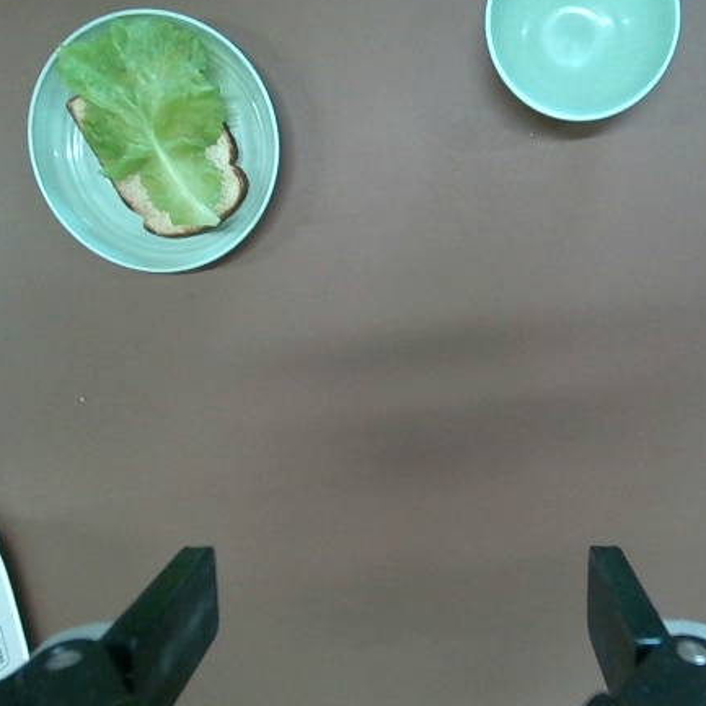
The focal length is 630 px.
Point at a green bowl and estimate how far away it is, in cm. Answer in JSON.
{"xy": [586, 5], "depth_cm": 47.1}
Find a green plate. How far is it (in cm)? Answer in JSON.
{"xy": [85, 201], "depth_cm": 51.0}
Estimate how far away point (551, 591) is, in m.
0.562
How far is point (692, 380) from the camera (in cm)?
52.6
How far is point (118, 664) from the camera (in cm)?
10.9
